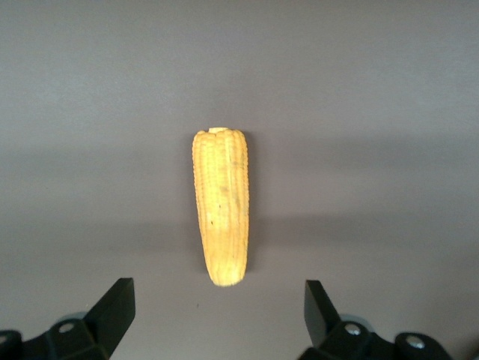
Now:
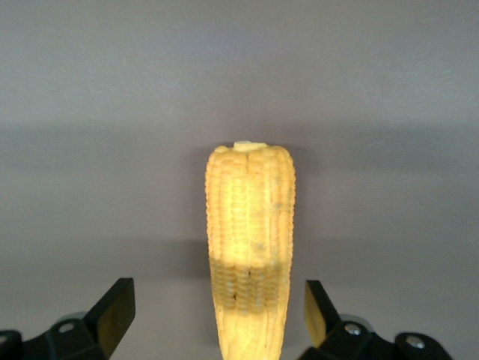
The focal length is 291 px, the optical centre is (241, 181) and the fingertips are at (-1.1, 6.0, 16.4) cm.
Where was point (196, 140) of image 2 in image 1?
[186, 129]
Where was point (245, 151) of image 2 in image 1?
[215, 132]
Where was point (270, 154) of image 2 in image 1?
[229, 133]
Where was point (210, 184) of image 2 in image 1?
[195, 153]
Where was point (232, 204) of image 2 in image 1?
[207, 163]
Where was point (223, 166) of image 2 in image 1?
[201, 141]
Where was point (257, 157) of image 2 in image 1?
[221, 135]
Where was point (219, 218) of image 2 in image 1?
[200, 173]
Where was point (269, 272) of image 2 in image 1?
[232, 205]
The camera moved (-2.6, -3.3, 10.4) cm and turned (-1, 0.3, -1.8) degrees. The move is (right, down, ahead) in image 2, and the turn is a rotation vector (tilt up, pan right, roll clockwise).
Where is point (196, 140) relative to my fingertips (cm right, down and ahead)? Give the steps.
Match in image 1: (186, 129)
Lens distortion: small
Corrected for the turn = (186, 129) rotated by (1, -0.3, 1.8) degrees = (186, 122)
Parallax in y = 122 - 140 = -18 px
Pixels from centre = 122 - 181 = -59 px
Depth = (focal length * move down - pixels from centre * move ahead) / parallax = (291 * (-3.3) - (-59) * 10.4) / (-18) = (-960.3 - (-613.6)) / (-18) = -346.7 / (-18) = 19.3 cm
Right of the camera = (x - centre x) * depth / focal length = (196 - 241) * 19.3 / 291 = -3.0 cm
Down from the camera = (y - centre y) * depth / focal length = (140 - 181) * 19.3 / 291 = -2.7 cm
Offset = (right, down, depth) - fingertips = (-3.0, -2.7, 19.3) - (-1.1, 6.0, 16.4) = (-1.9, -8.7, 2.9) cm
Between the fingers? no
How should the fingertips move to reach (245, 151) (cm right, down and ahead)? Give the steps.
Match in image 1: (215, 132)
Lens distortion: small
Corrected for the turn = (215, 132) rotated by (1, -0.3, 1.8) degrees = (215, 126)
Parallax in x = 215 - 245 = -30 px
Pixels from centre = 215 - 241 = -26 px
Depth = (focal length * move right - pixels from centre * move ahead) / parallax = (291 * (-2.6) - (-26) * 10.4) / (-30) = (-756.6 - (-270.4)) / (-30) = -486.2 / (-30) = 16.2 cm
Right of the camera = (x - centre x) * depth / focal length = (245 - 241) * 16.2 / 291 = 0.2 cm
Down from the camera = (y - centre y) * depth / focal length = (151 - 181) * 16.2 / 291 = -1.7 cm
Offset = (right, down, depth) - fingertips = (0.2, -1.7, 16.2) - (-1.1, 6.0, 16.4) = (1.3, -7.7, -0.2) cm
Between the fingers? no
